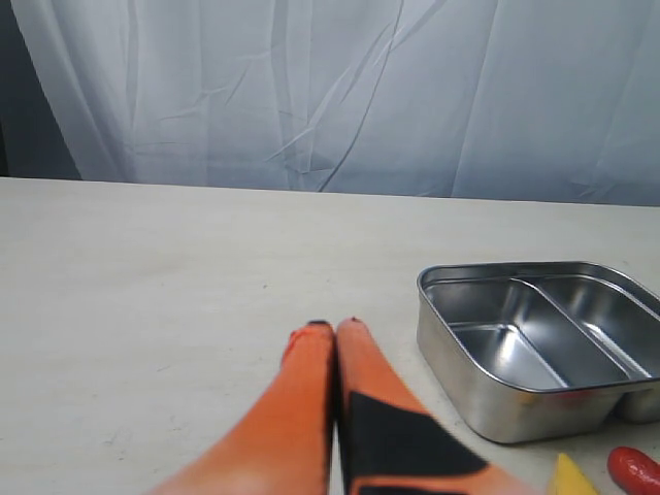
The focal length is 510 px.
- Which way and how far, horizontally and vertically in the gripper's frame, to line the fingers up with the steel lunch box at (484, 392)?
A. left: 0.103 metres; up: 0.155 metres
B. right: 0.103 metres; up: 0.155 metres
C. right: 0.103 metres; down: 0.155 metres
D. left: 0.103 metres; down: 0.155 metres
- C. right: 0.103 metres; down: 0.155 metres
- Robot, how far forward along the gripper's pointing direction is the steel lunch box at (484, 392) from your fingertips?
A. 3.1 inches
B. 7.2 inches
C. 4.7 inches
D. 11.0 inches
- B. 7.2 inches
